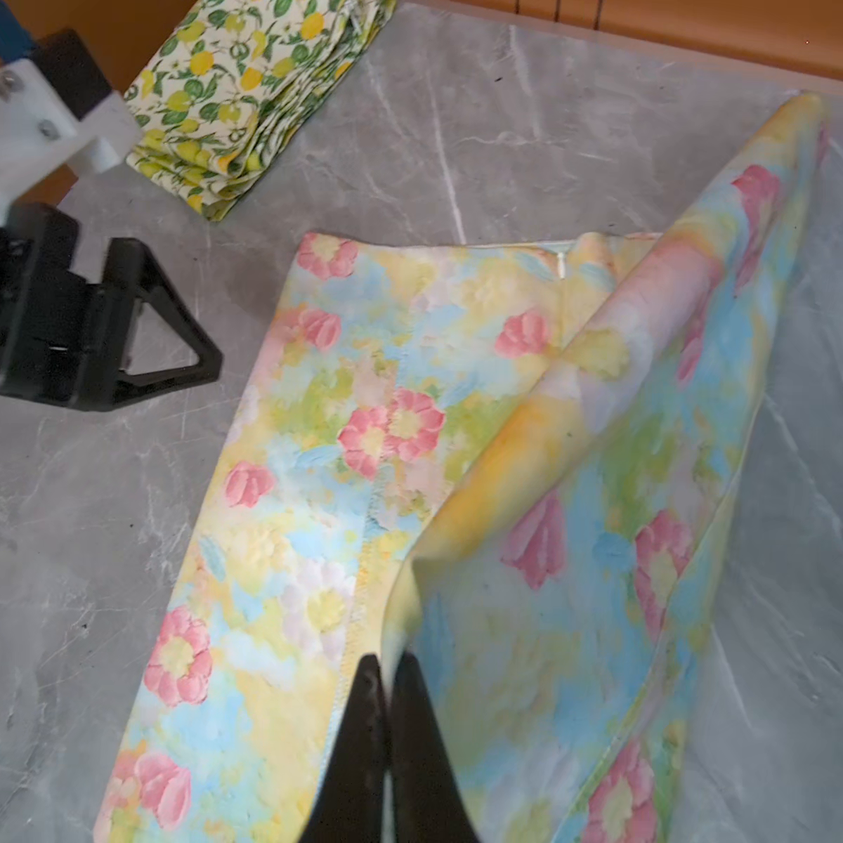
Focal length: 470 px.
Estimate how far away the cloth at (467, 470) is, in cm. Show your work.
True size ≈ 29.6 cm
Endpoints: (236, 417), (727, 530)
Size in pixels = √((727 - 236)² + (530 - 417)²) = 504 px
Depth = focal length · true size / size in pixels = 470 · 29.6 / 504 = 27.6 cm
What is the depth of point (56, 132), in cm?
19.8
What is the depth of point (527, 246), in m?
0.324
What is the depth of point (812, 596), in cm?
22.6
